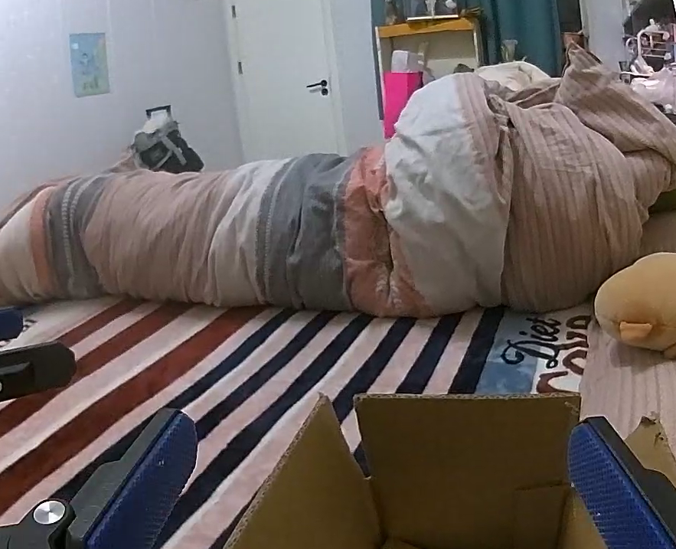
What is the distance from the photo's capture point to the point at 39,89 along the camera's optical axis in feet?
6.906

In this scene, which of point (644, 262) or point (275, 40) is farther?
point (275, 40)

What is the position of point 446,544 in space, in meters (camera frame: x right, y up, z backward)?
(0.072, -0.187, -0.282)

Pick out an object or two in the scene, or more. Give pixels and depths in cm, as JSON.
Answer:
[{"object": "open cardboard box", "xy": [455, 499], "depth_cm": 26.6}]

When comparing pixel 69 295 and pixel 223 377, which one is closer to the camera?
pixel 223 377

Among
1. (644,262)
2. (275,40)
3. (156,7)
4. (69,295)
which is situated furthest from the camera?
(275,40)

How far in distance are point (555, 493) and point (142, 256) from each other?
78.4 centimetres

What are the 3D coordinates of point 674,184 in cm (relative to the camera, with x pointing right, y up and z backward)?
(49.0, 13.8, -55.8)

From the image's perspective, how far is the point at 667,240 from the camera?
579 millimetres

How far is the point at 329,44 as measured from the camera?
304.2 cm

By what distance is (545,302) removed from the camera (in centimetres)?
66.1

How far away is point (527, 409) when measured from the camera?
227 mm

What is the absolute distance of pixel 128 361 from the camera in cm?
69.8

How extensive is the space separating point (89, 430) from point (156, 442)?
541 millimetres

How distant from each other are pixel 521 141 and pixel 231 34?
3409 millimetres

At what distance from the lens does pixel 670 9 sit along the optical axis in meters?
1.353

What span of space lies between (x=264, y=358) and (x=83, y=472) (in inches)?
12.35

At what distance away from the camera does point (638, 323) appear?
1.272 feet
